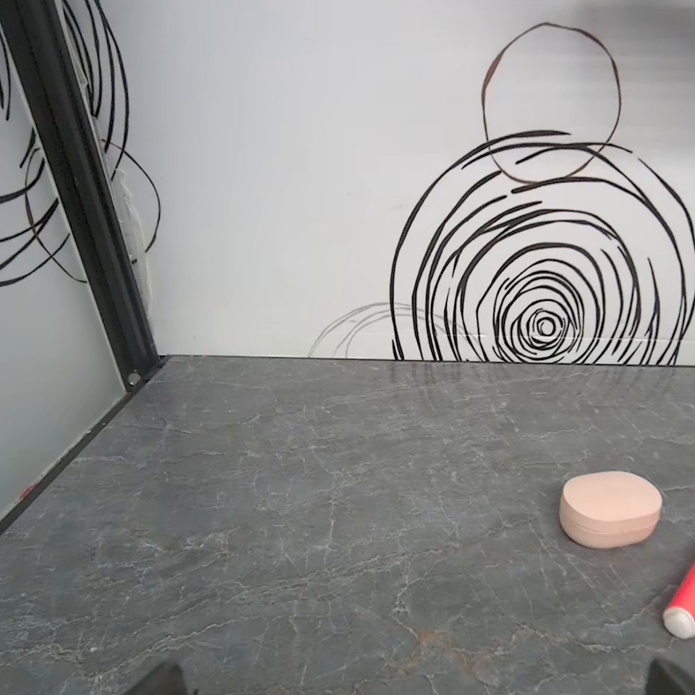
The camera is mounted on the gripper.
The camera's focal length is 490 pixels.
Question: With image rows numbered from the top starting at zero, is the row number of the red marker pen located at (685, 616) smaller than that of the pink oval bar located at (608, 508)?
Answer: no

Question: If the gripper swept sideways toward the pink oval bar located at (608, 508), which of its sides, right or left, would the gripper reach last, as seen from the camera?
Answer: right

